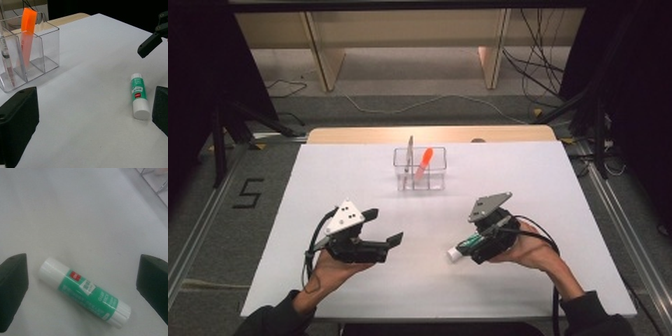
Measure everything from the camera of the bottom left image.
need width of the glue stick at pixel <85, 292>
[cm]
2.4 cm.
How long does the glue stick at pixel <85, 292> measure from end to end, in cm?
9.5 cm.
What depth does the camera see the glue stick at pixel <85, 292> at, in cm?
14.4 cm.
